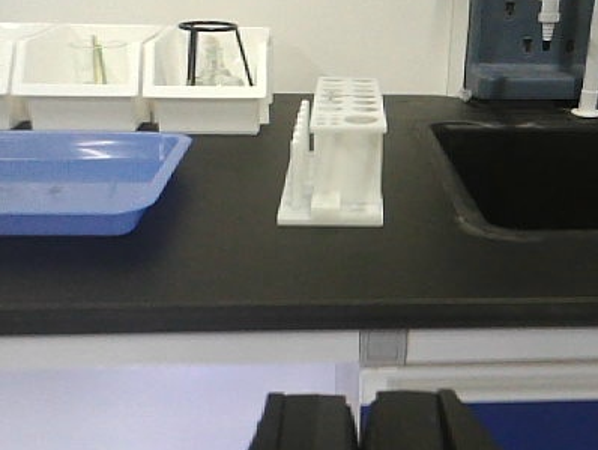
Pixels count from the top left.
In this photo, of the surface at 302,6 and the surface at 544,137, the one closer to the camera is the surface at 544,137.
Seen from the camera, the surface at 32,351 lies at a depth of 58.0 centimeters.
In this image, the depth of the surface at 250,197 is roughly 77.2 centimeters.
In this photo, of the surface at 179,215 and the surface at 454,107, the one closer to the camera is the surface at 179,215.
